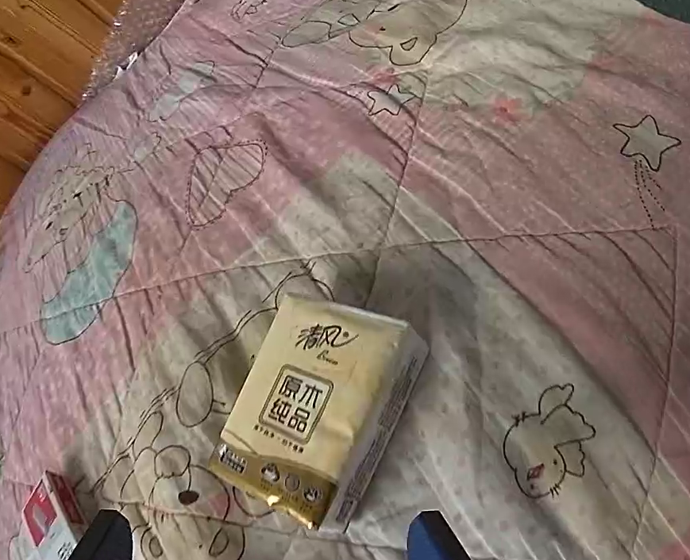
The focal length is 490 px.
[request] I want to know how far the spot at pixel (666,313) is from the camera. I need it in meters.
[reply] ~0.143 meters
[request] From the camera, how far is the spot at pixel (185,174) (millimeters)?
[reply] ~294 millimeters
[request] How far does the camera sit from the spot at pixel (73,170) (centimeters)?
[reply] ~39.1 centimeters
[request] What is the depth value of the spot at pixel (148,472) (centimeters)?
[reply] ~20.2 centimeters
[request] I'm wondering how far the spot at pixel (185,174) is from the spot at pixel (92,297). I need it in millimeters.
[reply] ~100 millimeters
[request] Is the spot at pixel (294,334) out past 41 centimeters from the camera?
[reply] nope
